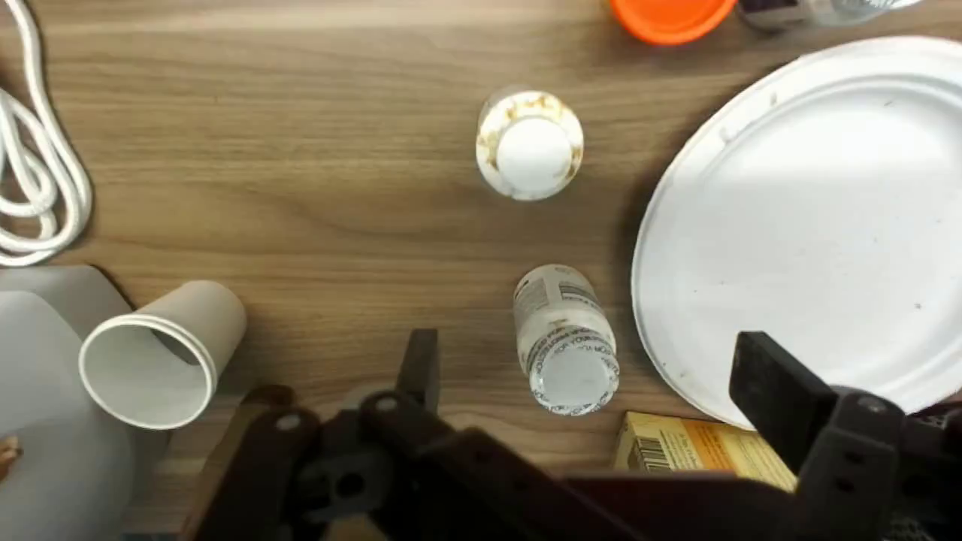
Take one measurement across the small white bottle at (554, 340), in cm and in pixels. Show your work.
Actual size ≈ 4.3 cm
Edge pixels: (517, 346), (613, 332)
Size in pixels = √((613 − 517)² + (346 − 332)²) = 97 px
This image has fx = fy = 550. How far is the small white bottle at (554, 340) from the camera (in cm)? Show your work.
Distance = focal length × actual size / size in pixels = 550 × 4.3 / 97 = 24.4 cm
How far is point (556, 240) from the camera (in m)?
0.302
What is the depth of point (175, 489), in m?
0.373
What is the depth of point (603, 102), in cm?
27.5
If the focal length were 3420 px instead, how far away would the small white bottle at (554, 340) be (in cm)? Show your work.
Distance = focal length × actual size / size in pixels = 3420 × 4.3 / 97 = 151.6 cm
